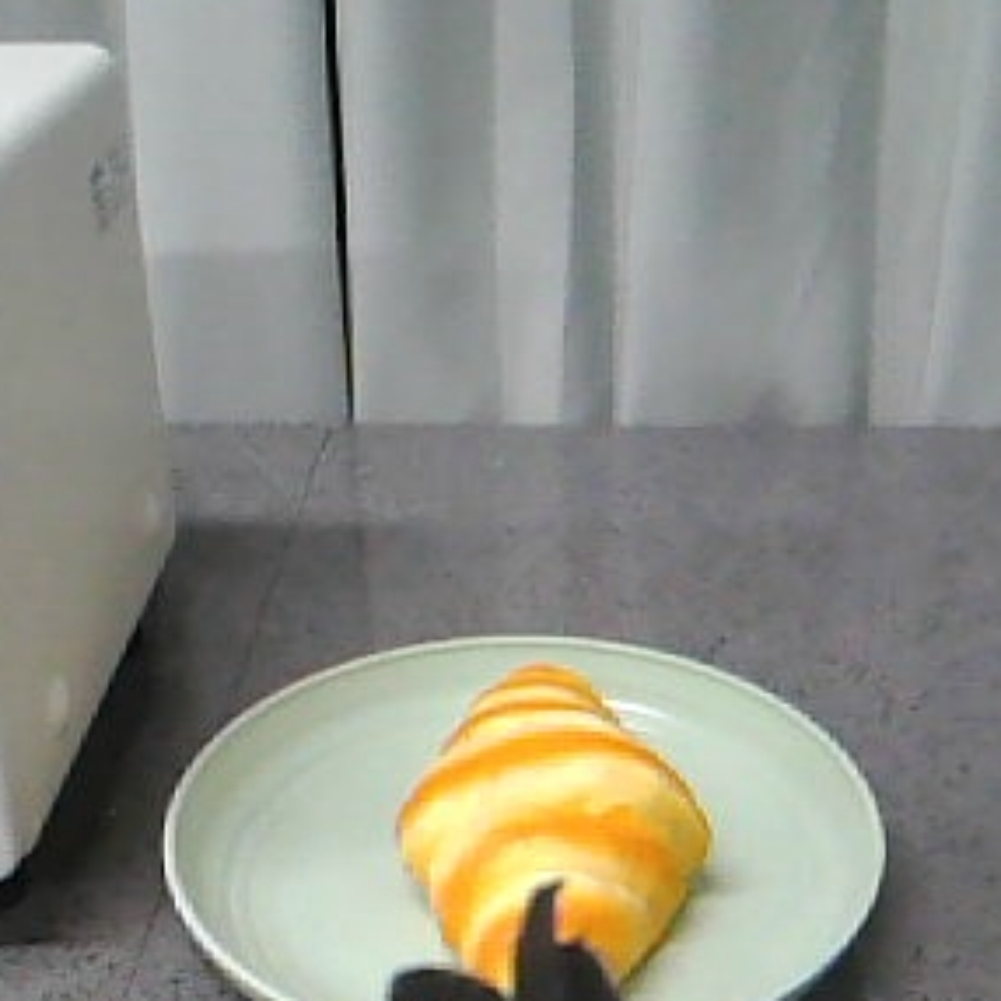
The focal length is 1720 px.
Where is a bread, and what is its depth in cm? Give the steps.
Position in the image: (544, 792)
Endpoints: (446, 744), (652, 949)
Apparent size = √((652 − 446)² + (949 − 744)²) = 291 px
Actual size ≈ 8.0 cm
Depth = focal length × actual size / apparent size = 1720 × 8.0 / 291 = 47.3 cm
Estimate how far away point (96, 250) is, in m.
0.517
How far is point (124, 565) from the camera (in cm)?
54.7
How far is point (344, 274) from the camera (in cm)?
76.5
